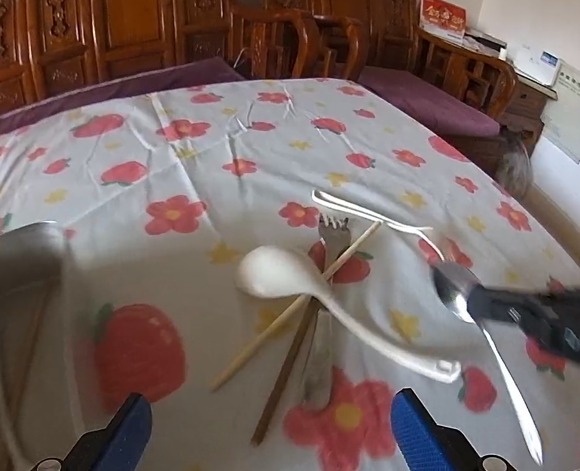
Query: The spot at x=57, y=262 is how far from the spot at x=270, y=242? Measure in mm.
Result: Roughly 166 millimeters
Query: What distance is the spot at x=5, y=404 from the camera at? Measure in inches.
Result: Roughly 5.7 inches
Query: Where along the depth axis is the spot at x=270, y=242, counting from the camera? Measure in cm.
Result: Roughly 27.9 centimeters
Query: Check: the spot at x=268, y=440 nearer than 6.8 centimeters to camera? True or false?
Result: False
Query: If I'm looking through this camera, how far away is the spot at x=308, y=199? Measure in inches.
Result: Roughly 13.0 inches
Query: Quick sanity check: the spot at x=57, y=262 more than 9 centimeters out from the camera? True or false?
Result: True
